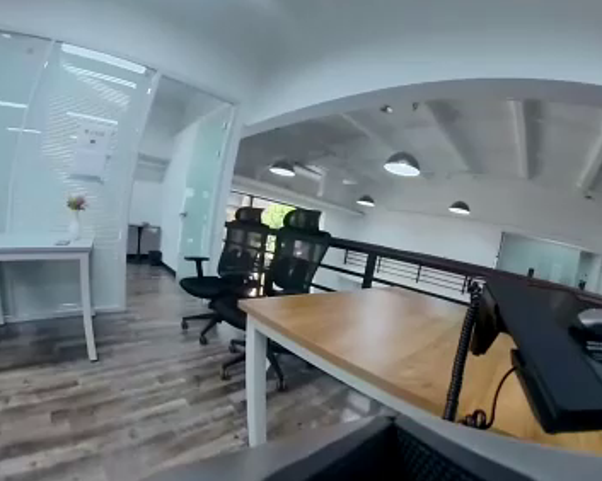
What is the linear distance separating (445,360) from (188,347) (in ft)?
6.677

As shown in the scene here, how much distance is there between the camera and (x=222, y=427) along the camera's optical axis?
1156 mm

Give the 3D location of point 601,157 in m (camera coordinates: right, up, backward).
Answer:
(4.554, 1.660, -2.335)

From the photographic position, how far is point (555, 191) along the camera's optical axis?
3.822 m

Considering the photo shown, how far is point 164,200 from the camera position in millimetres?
4844

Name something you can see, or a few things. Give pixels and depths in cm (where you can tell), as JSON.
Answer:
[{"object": "telephone", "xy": [565, 355]}, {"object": "table", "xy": [377, 331], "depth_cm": 68.5}]

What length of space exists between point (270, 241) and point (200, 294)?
75.1 cm

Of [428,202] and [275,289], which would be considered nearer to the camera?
[275,289]

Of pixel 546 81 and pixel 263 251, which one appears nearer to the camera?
pixel 546 81

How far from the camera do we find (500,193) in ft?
15.323

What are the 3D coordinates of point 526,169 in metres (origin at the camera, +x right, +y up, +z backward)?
(4.493, 1.723, -4.034)

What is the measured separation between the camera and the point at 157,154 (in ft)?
15.416

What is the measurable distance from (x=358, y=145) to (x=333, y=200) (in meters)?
1.454

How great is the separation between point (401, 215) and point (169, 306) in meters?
5.428

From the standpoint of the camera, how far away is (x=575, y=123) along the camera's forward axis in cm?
236.6

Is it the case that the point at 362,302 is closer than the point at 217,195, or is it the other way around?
the point at 362,302

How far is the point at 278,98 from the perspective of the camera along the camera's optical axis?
2.783 meters

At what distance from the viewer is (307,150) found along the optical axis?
591.1 cm
